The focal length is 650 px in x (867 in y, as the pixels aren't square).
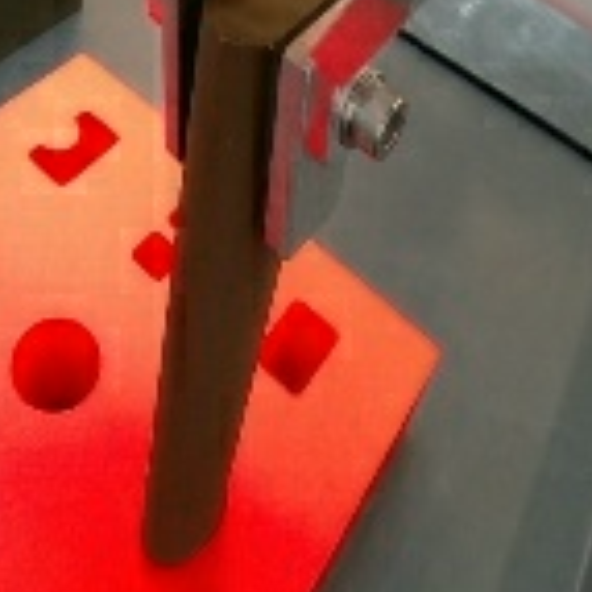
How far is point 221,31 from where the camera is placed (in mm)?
124

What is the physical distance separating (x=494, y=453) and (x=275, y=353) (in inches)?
4.82

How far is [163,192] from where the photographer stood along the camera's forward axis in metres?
0.31

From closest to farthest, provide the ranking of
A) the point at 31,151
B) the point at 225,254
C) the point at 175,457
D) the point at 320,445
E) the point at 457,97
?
the point at 225,254, the point at 175,457, the point at 320,445, the point at 31,151, the point at 457,97

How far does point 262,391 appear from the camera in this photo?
26.6cm

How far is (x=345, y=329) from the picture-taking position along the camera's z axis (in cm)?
29.4

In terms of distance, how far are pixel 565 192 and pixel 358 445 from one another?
0.899ft

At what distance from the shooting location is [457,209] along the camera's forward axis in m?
0.43

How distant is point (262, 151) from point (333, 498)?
13.6cm

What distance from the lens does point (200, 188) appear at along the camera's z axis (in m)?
0.14

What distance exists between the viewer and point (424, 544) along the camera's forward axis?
30.5 cm

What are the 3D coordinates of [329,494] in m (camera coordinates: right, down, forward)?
(0.012, 0.057, 0.250)

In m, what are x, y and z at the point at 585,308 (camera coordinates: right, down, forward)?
(0.171, 0.006, 0.412)

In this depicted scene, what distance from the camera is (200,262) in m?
0.16

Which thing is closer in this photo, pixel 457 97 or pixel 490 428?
pixel 490 428

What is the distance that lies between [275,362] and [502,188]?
8.76 inches

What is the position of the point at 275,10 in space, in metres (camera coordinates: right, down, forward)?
(-0.004, -0.043, 0.131)

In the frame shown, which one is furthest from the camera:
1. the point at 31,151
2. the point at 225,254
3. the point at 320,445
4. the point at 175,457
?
the point at 31,151

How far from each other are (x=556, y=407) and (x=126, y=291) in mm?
234

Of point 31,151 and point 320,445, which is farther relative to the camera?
point 31,151

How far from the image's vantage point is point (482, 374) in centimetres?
36.6

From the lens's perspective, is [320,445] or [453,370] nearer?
[320,445]

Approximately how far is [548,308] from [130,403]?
26.5 centimetres
